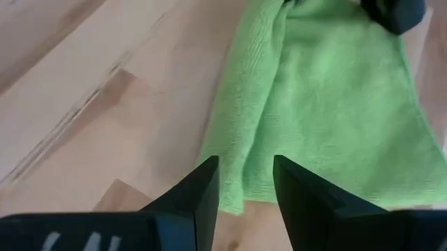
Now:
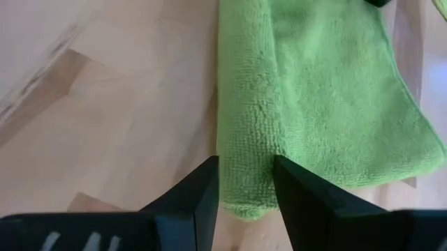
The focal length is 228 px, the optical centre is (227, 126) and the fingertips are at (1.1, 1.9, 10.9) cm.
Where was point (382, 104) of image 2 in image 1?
[391, 130]
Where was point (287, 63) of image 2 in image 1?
[292, 85]
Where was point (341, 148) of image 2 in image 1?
[337, 168]
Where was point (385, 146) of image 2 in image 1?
[388, 170]
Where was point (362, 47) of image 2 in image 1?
[375, 73]
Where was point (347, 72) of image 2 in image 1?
[356, 96]
